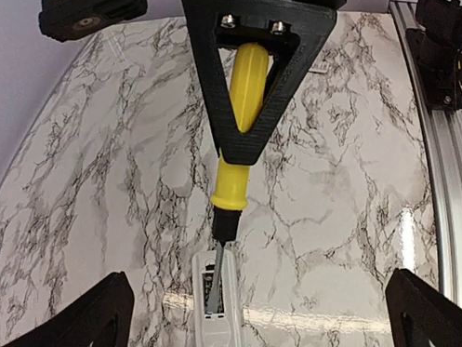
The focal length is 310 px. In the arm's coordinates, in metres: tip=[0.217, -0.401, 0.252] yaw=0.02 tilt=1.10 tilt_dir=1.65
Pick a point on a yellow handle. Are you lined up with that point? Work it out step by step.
Yellow handle: at (251, 65)
Where the gripper would land if lowered straight down: (291, 326)
Offset right in the picture ≈ 0.000 m
Offset up in the picture ≈ 0.094 m
Picture right, in the arm's axes = (cos(yaw), sin(yaw)) = (cos(0.02), sin(0.02)) = (1.000, 0.020)
Picture up, in the arm's axes = (-sin(yaw), cos(yaw)) = (-0.020, 1.000)
Move = offset right * picture right + offset up * picture up = 0.000 * (1.000, 0.020) + 0.094 * (-0.020, 1.000) = (-0.002, 0.094) m
Target = tip + move = (0.217, -0.401) + (-0.002, 0.094) = (0.215, -0.307) m
Distance to move = sqrt((-0.002)^2 + 0.094^2) = 0.094 m
Lined up (within 0.02 m)? 0.094 >= 0.02, so no
